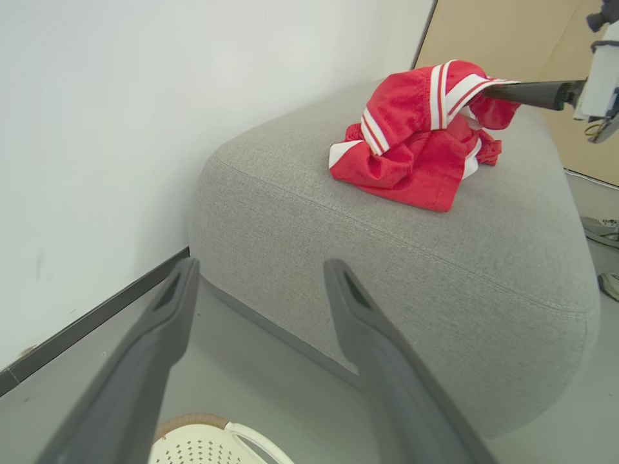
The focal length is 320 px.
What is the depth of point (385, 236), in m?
0.353
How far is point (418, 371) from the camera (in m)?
0.062
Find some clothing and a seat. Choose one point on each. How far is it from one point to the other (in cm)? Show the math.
Clothing: pixel (409, 149), depth ≈ 34.8 cm
Seat: pixel (371, 257), depth ≈ 35.9 cm
Difference in the image plane ≈ 12.7 cm
Depth difference = 35.9 − 34.8 = 1.1 cm
Straight-line distance = √(difference in the image plane² + depth difference²) = √(12.7² + 1.1²) = 12.7 cm
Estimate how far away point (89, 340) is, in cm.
55.2
